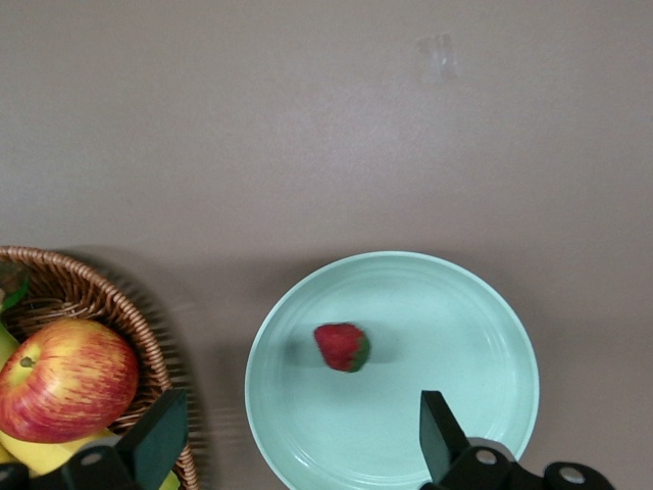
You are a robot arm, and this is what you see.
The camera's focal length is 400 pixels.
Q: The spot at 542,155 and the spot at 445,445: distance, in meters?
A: 0.221 m
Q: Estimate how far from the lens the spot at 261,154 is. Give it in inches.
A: 10.8 in
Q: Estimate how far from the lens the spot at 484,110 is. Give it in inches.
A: 10.4 in
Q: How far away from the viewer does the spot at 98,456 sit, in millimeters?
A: 103 mm
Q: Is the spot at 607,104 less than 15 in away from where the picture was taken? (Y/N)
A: Y
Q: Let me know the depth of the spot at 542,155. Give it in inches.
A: 10.4 in
